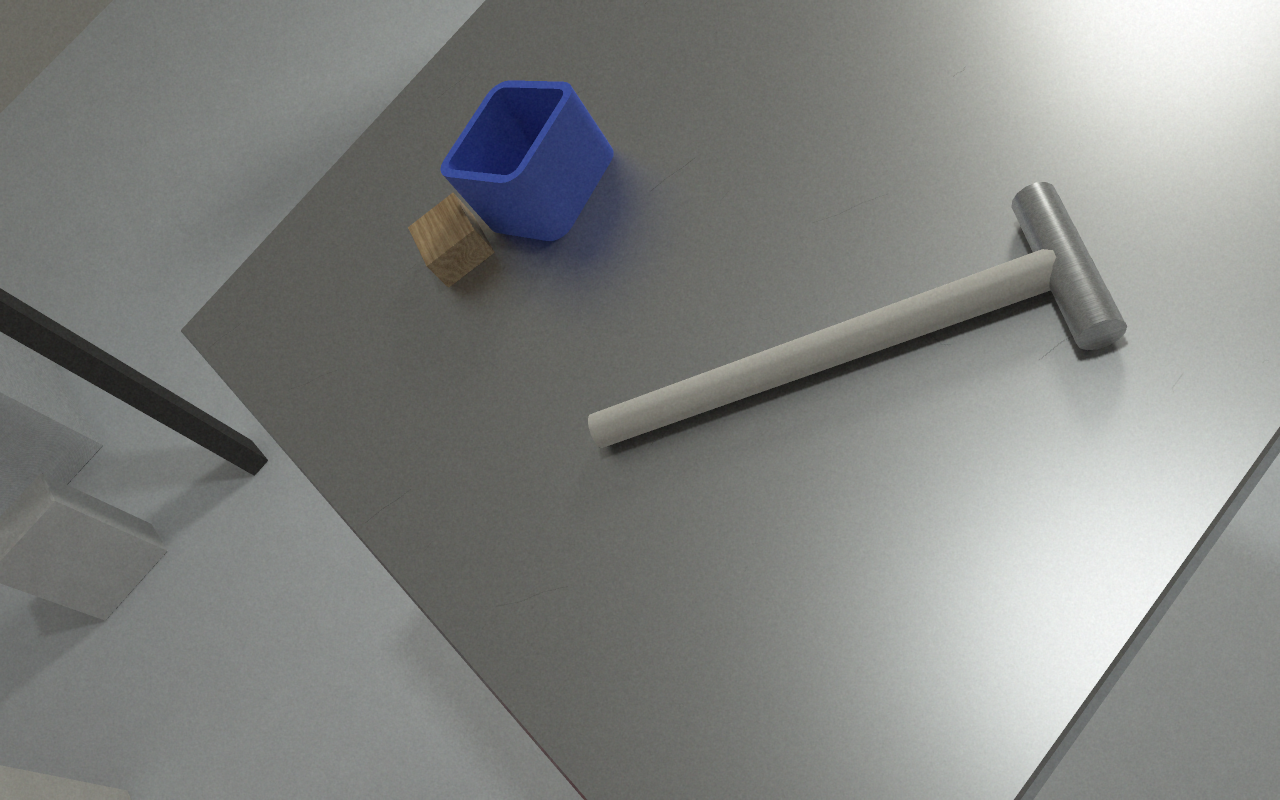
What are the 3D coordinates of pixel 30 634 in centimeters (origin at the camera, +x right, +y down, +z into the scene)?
(-140.8, 54.2, 215.6)

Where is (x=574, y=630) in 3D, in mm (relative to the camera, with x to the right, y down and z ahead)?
(-41, 145, 587)

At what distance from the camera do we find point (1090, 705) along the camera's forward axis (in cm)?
44.8

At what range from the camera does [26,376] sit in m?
2.45

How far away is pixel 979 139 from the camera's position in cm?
63.8

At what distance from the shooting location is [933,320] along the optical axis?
56.1cm

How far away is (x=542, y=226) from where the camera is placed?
2.526 feet

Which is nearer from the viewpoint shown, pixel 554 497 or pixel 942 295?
pixel 942 295

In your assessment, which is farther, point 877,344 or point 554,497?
point 554,497

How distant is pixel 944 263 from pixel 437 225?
43.4cm

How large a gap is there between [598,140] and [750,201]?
15.8 centimetres

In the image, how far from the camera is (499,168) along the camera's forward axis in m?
0.82

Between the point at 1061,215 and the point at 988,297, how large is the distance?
2.57 inches

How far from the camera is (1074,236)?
1.779 feet

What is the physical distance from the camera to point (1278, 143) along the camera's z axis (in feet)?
1.77

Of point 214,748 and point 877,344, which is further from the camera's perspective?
point 214,748

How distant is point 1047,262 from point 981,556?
0.18m

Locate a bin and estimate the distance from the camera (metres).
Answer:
(545,169), 0.744 metres
